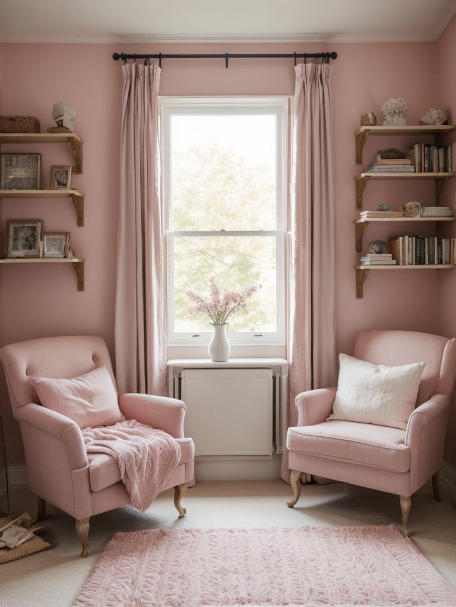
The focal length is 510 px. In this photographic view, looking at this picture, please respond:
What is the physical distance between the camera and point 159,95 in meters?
3.32

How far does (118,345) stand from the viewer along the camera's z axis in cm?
324

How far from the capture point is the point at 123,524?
2676mm

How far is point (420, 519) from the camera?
271cm

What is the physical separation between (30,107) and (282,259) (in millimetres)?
1898

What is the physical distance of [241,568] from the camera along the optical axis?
223 centimetres

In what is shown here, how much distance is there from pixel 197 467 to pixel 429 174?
2.31 metres

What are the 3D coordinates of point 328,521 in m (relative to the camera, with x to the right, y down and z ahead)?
(0.53, 1.14, 2.69)

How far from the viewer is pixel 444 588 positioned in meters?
2.05

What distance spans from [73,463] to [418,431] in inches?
64.2

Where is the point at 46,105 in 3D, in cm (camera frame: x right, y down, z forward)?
(-117, -127, 330)

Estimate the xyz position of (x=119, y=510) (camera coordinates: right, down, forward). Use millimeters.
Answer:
(-604, 1150, 2850)

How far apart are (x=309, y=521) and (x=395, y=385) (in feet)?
2.81

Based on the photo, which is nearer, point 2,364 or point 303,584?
point 303,584

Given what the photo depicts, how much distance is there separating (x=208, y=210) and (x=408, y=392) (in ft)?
5.60

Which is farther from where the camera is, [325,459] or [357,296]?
[357,296]

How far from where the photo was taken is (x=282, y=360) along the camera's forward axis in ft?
10.9

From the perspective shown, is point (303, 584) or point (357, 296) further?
point (357, 296)

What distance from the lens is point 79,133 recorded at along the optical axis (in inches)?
131

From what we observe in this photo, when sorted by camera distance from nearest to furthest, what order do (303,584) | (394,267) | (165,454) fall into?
(303,584)
(165,454)
(394,267)

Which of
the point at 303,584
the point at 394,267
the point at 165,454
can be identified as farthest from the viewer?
the point at 394,267

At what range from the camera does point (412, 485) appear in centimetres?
249

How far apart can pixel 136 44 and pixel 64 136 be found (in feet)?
2.66
